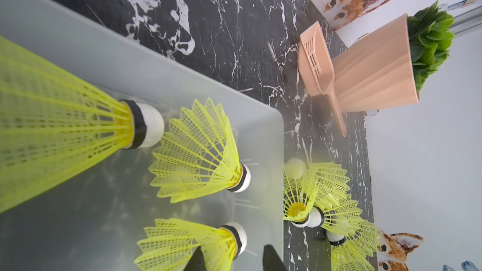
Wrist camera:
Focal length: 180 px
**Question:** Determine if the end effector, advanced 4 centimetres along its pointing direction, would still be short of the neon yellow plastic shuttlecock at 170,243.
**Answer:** no

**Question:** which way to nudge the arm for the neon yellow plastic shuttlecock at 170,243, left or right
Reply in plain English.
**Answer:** Measured against the claw, the neon yellow plastic shuttlecock at 170,243 lies left.

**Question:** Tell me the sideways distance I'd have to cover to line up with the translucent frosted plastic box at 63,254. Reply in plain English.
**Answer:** To line the gripper up with the translucent frosted plastic box at 63,254, it needs to move 9.4 centimetres to the left.

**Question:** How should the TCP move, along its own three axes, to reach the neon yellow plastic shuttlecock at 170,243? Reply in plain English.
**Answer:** Measured from the fingertips in gripper coordinates, the neon yellow plastic shuttlecock at 170,243 lies 4.7 centimetres to the left, 2.2 centimetres down and 2.3 centimetres forward.

